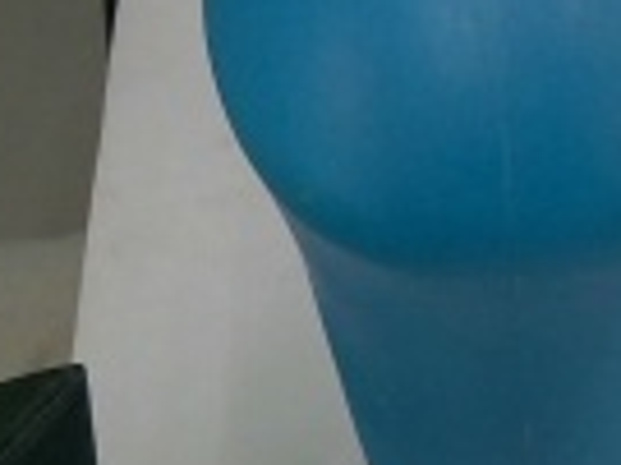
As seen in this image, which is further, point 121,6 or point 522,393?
point 121,6

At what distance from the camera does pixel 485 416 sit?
92 mm

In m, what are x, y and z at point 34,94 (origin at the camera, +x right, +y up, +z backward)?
(-0.345, 0.171, -1.375)

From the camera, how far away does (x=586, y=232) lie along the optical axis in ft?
0.236

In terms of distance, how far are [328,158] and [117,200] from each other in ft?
0.801

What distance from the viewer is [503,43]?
70 mm

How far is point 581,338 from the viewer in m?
0.082

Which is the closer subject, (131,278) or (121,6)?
(131,278)

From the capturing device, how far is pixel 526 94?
0.229 feet

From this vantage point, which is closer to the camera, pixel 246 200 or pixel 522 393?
pixel 522 393

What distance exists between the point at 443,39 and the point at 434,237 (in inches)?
0.55

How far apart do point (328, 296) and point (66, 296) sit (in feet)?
1.282

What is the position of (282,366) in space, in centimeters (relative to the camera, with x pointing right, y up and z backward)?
(-0.6, -3.5, -26.0)

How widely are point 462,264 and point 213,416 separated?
18.8cm

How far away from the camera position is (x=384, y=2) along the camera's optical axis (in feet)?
0.236

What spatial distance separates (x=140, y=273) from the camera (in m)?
0.292

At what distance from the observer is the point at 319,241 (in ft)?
0.266
